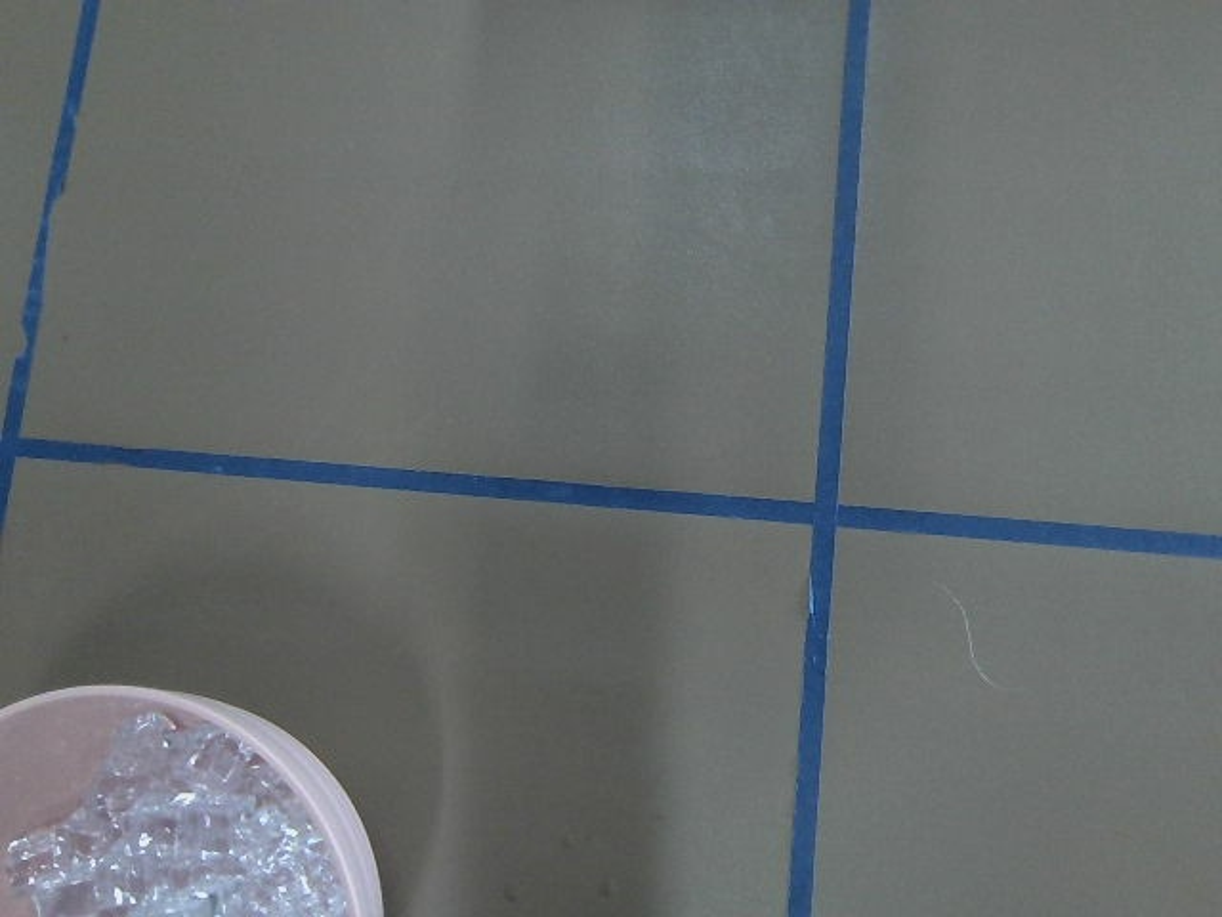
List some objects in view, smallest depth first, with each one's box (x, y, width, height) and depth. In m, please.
- pink bowl: [0, 686, 384, 231]; 0.358 m
- clear bubble wrap: [6, 713, 342, 204]; 0.373 m

